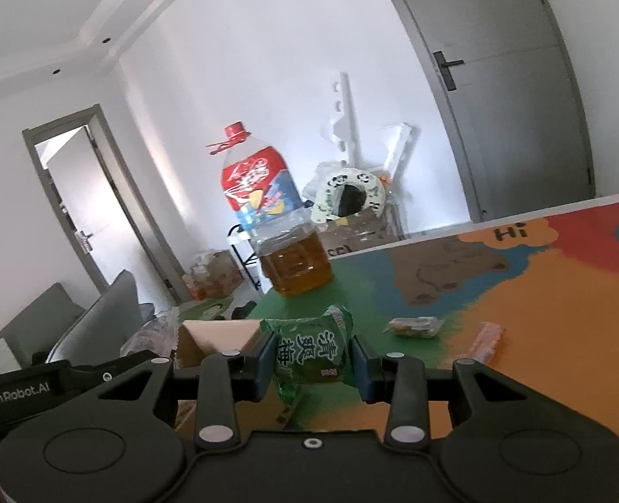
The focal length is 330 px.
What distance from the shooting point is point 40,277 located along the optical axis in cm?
166.2

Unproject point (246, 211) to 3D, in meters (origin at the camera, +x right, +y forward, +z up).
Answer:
(-0.097, 0.494, 0.061)

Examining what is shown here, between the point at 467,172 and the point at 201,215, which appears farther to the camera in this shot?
the point at 201,215

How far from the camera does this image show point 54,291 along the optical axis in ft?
5.598

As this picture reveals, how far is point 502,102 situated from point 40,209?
119.56 inches

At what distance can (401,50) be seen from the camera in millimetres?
1488

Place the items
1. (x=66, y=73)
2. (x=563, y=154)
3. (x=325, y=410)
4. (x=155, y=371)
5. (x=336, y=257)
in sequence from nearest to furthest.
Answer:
(x=155, y=371) → (x=325, y=410) → (x=336, y=257) → (x=563, y=154) → (x=66, y=73)

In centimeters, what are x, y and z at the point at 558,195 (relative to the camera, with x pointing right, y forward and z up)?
(147.2, 149.9, 34.8)

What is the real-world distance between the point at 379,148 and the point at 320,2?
964 mm

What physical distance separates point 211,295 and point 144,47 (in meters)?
2.204

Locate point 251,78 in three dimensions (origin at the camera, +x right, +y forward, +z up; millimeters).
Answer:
(-372, 1877, 1114)

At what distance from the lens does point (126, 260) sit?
2784 millimetres

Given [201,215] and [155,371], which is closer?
[155,371]

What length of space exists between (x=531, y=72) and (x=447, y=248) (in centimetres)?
157.2

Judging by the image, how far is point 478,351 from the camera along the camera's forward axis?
0.253 metres

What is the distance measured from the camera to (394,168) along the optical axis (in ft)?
5.571

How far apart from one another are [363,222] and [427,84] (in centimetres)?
86.7

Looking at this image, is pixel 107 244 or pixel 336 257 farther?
pixel 107 244

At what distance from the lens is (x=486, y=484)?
0.037 meters

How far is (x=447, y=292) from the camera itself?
380mm

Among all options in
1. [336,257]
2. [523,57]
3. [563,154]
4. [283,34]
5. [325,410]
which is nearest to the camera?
[325,410]

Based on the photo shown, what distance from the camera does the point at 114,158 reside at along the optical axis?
2380 mm

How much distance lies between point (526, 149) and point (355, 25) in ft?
3.866
